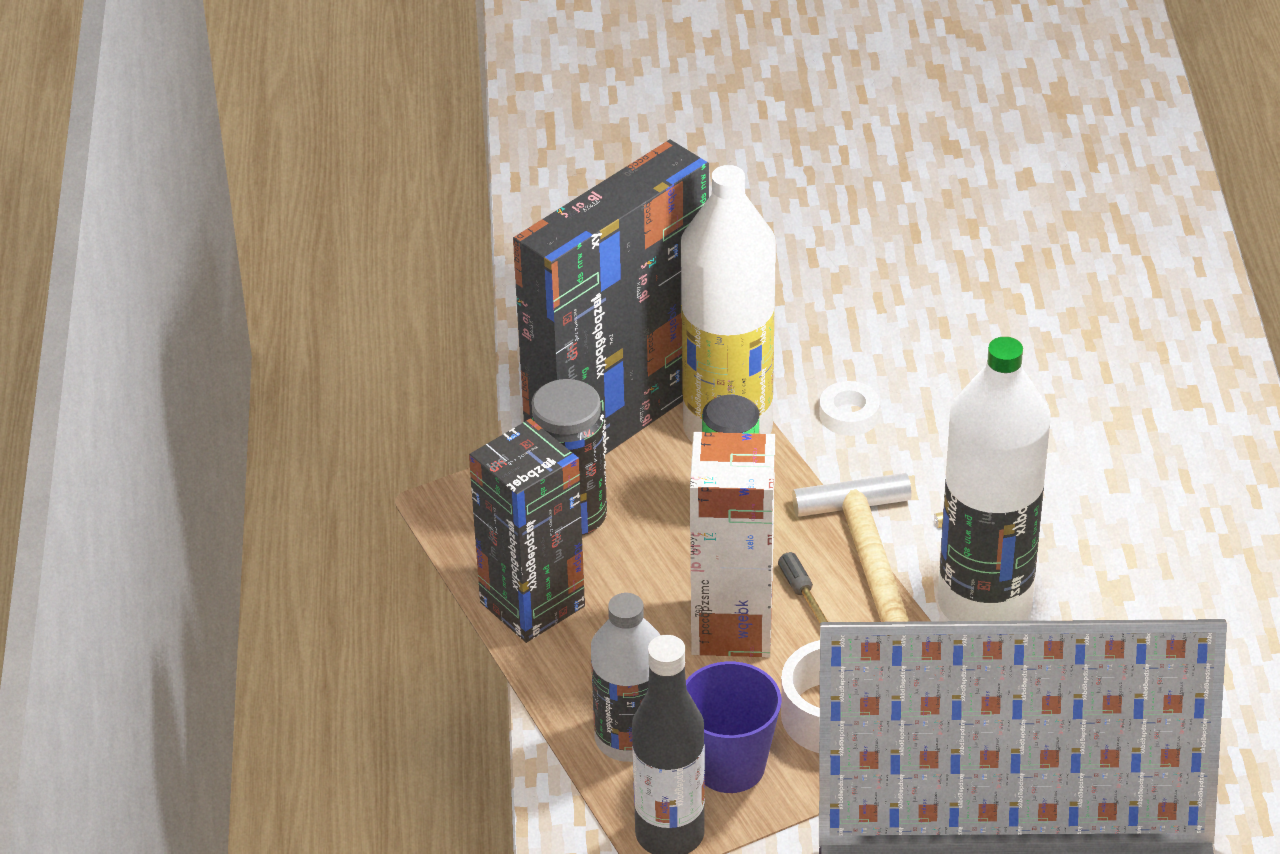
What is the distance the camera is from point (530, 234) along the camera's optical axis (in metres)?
2.867

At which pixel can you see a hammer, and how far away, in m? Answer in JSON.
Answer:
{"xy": [863, 529], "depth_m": 2.943}

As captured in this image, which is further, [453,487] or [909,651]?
[453,487]

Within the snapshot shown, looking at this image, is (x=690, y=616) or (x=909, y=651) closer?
(x=909, y=651)

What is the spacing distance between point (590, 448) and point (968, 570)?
1.196ft

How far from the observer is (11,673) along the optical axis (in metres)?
2.261

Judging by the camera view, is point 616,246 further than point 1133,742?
Yes

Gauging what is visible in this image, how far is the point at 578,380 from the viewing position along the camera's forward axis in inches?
114.85

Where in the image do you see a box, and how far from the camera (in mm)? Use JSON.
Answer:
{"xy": [528, 529], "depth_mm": 2787}

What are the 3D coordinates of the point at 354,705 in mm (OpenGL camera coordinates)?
(-333, -324, -3668)

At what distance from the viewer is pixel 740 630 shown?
2838 mm

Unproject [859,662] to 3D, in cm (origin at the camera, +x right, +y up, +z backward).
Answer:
(18.3, -19.6, -262.6)

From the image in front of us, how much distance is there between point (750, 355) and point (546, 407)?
8.42 inches

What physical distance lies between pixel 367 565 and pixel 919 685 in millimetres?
1328

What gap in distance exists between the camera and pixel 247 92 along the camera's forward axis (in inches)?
178.42

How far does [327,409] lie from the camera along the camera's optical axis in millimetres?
4039

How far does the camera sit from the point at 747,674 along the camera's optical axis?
274.0 centimetres

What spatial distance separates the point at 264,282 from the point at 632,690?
1648mm

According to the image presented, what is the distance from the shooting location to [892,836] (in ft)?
8.813
